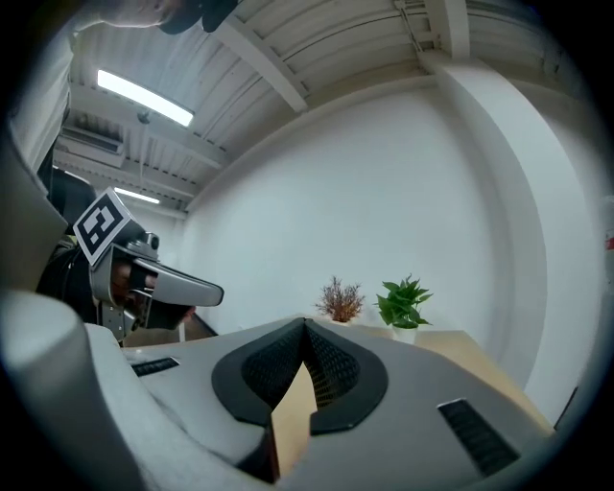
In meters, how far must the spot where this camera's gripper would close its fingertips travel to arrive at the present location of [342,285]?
0.856

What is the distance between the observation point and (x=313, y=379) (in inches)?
3.18

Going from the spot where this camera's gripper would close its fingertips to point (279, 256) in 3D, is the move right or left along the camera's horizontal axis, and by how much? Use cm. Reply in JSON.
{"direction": "left", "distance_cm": 23.4}

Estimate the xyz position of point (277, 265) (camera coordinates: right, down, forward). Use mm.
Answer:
(-258, 184, 1235)

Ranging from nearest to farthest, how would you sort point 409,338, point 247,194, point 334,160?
point 409,338 → point 334,160 → point 247,194

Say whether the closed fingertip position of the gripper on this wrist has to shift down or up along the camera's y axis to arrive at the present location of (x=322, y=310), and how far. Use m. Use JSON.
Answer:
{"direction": "down", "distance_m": 0.283}

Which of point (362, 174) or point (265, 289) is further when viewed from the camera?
point (265, 289)

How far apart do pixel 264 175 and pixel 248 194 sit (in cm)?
30.8

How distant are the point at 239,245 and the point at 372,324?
1544 mm

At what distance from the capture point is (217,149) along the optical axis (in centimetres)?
208.0

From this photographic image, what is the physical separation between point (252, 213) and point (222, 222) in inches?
31.13

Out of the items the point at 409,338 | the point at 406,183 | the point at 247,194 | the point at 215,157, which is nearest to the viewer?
the point at 409,338

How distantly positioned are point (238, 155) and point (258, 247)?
1.702 metres

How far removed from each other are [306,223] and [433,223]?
2.814 feet

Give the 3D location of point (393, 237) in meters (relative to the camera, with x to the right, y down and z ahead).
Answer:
(0.507, -0.039, 0.777)

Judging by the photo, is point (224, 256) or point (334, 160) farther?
point (224, 256)

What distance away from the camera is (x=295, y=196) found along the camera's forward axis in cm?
124.6

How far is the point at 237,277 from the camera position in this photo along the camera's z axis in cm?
155.7

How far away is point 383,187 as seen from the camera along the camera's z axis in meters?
0.847

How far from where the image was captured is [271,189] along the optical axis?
57.04 inches

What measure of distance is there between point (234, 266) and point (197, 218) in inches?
88.06

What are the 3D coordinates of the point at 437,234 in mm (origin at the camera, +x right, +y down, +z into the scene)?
(721, -53, 641)

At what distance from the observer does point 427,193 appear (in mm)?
694

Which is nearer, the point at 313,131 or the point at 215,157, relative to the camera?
the point at 313,131

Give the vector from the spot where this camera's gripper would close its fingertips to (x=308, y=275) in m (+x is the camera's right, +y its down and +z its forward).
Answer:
(0.015, 0.181, 0.946)

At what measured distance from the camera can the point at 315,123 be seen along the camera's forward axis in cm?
128.2

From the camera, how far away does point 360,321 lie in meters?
0.796
